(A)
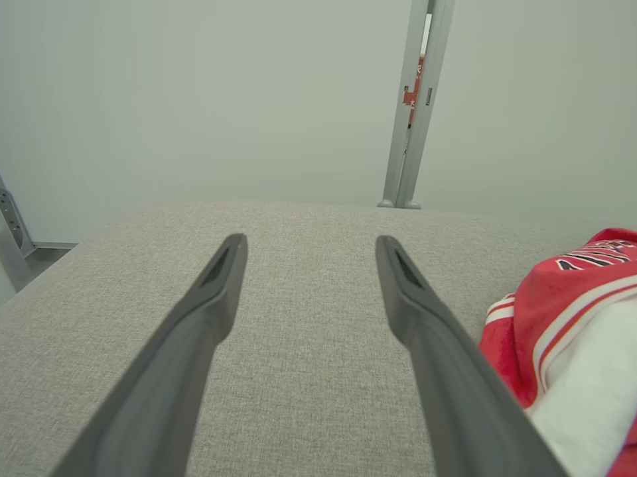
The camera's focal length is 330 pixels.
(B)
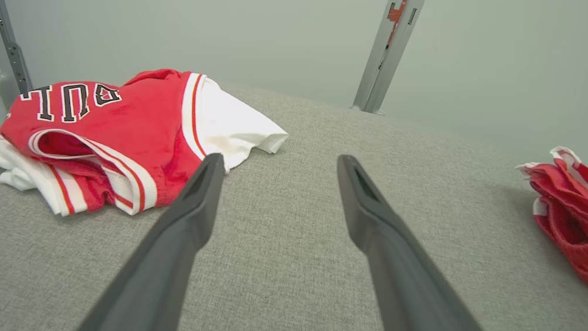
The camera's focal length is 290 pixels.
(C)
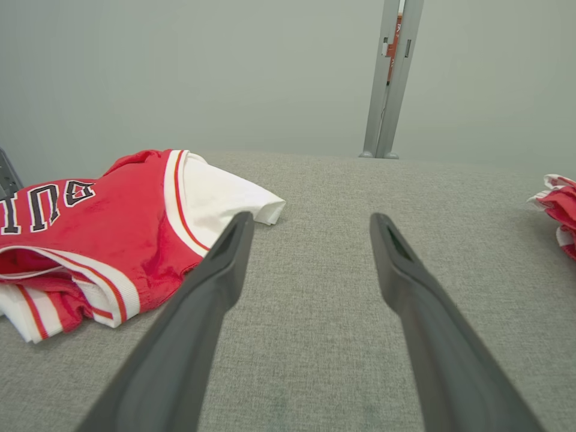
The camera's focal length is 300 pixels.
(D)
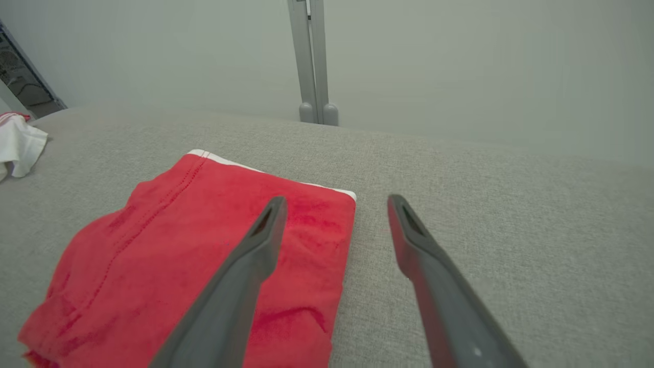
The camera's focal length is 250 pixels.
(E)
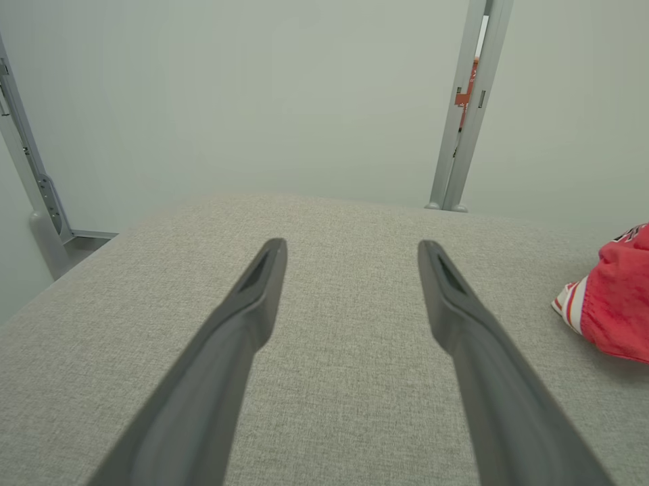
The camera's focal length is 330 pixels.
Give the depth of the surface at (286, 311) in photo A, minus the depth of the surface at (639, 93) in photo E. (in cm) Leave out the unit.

-32.6

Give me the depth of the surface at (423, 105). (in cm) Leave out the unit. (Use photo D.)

59.5

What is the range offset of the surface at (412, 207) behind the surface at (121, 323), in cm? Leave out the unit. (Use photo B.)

22.3

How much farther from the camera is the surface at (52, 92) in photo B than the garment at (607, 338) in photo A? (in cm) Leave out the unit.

10.3

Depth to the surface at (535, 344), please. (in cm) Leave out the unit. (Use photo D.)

14.4

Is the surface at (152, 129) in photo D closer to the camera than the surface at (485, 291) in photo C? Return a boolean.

false

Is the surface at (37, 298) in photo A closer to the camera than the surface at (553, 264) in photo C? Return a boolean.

false

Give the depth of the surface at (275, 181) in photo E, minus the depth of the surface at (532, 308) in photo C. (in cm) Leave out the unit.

59.8

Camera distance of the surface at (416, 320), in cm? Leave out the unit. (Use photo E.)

26.5

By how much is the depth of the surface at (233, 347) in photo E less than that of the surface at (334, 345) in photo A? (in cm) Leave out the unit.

17.5

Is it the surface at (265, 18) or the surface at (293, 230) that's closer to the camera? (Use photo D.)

surface at (293, 230)

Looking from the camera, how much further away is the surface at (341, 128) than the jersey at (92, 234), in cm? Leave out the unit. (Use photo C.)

47.4

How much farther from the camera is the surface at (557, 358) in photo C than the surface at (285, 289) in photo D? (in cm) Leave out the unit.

3.2

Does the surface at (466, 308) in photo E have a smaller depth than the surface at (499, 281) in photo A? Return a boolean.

true

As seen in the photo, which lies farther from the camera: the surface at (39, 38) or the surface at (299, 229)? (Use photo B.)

surface at (39, 38)

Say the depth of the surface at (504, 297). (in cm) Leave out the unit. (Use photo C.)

21.0

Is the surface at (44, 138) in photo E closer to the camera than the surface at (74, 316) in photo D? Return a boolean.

false

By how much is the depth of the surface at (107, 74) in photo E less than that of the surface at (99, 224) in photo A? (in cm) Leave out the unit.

11.5

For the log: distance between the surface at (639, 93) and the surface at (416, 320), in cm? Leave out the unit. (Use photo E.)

74.9

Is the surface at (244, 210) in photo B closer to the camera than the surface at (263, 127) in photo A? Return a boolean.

true

